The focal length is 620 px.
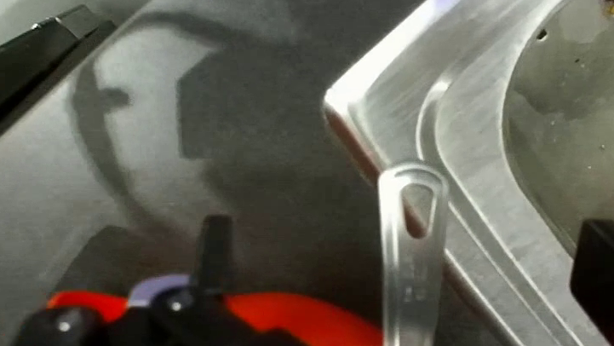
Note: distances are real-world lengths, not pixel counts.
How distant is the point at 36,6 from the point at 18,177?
91.9 cm

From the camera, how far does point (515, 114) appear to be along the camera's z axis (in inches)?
14.67

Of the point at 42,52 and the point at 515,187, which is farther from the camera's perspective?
the point at 42,52

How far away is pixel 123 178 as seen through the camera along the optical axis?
220 millimetres

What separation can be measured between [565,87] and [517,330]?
17.4 centimetres

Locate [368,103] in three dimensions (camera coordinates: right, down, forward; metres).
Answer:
(0.021, -0.024, 0.218)

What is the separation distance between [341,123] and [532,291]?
4.29 inches

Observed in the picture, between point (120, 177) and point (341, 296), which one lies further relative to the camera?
point (341, 296)

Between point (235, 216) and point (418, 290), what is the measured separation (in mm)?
90

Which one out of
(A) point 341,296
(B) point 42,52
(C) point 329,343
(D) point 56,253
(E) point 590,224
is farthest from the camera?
(B) point 42,52

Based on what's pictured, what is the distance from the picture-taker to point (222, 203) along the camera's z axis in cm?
22.8

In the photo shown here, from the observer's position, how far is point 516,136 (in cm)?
37.8

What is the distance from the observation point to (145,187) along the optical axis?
0.22 m

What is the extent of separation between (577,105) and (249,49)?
9.74 inches

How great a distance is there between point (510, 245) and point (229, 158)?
4.54 inches

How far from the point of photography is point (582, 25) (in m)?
0.36

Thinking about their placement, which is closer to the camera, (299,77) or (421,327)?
(421,327)

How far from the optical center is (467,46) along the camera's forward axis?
0.709ft

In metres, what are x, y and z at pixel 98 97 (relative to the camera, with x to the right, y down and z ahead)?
(-0.071, -0.025, 0.210)

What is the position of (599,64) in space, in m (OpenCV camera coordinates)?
(0.172, -0.064, 0.372)

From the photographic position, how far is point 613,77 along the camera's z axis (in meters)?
0.38

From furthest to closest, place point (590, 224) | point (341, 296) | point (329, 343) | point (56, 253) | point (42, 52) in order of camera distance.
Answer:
point (42, 52)
point (341, 296)
point (56, 253)
point (329, 343)
point (590, 224)

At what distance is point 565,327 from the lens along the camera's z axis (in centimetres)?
26.4
